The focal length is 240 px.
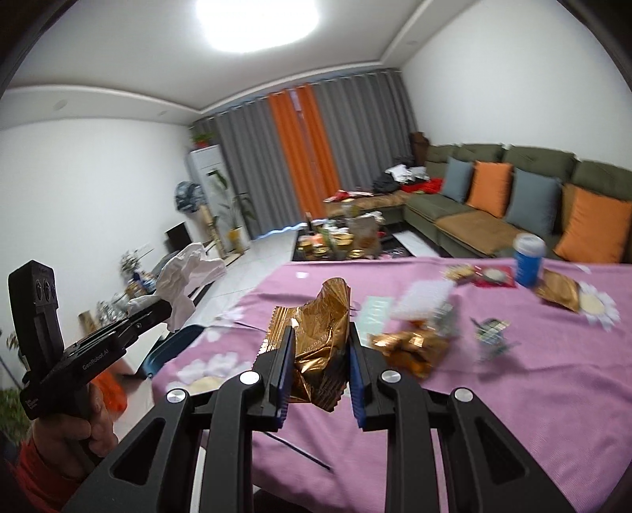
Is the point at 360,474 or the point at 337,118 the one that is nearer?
the point at 360,474

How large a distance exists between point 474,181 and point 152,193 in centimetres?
338.9

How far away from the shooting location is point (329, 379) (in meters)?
0.11

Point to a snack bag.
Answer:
[559, 290]

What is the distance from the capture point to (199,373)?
0.33 m

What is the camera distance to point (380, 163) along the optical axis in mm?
3529

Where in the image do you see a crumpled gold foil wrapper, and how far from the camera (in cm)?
(322, 332), 12.1 cm

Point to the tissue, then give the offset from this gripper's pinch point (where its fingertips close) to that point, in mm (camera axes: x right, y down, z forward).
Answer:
(186,276), offset (-122, -34, 70)

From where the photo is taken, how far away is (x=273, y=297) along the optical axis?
0.49 m

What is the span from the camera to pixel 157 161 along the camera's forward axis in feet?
7.85

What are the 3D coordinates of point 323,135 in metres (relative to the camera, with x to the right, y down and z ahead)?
(0.079, -2.168, 3.359)

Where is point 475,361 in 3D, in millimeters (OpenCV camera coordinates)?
(184, 103, 227)

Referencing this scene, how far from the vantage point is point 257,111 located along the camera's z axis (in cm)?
315.2

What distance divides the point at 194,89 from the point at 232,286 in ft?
8.52

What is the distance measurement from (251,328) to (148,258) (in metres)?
2.42

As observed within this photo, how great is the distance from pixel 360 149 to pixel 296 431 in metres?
3.93

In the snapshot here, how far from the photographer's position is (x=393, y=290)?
1.337ft

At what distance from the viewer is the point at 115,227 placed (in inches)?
66.42

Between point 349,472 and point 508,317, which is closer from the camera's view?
point 349,472

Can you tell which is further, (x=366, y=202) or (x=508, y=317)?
(x=366, y=202)
